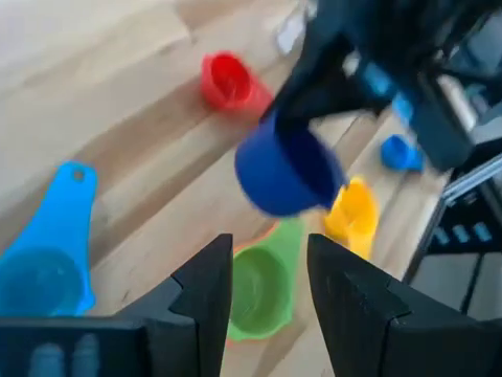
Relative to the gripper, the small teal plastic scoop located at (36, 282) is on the left.
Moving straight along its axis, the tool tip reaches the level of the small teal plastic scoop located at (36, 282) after 11 centimetres.
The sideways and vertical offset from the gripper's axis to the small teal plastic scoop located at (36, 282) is 16 centimetres to the left and 9 centimetres down.
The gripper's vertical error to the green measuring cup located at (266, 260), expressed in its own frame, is 13 centimetres down.
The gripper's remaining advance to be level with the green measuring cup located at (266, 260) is 21 centimetres.
